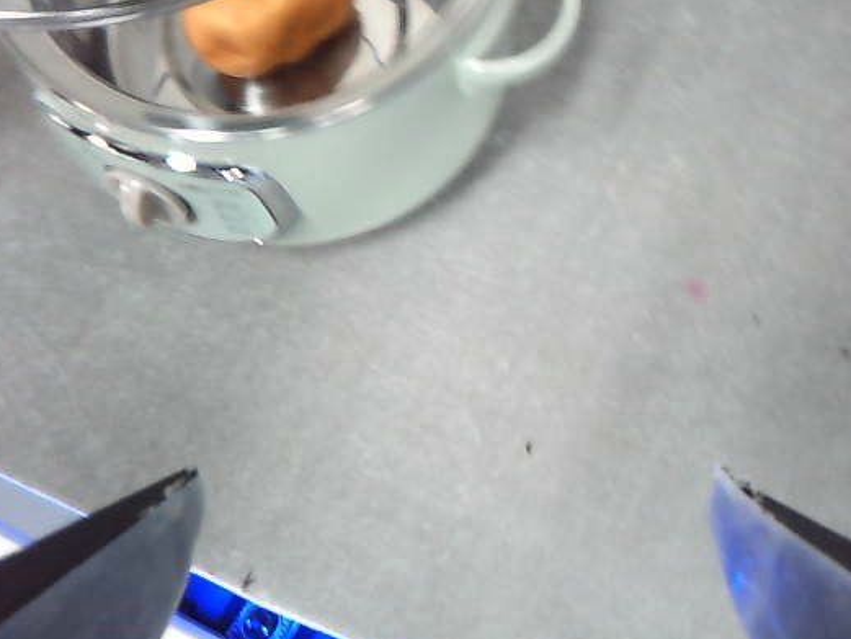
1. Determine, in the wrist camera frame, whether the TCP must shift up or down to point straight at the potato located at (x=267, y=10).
up
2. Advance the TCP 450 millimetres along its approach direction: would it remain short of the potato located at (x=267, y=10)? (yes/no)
no
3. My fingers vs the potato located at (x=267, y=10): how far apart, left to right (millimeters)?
95 millimetres to the left
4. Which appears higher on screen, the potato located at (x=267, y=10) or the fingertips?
the potato located at (x=267, y=10)
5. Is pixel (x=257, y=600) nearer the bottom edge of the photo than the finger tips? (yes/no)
yes
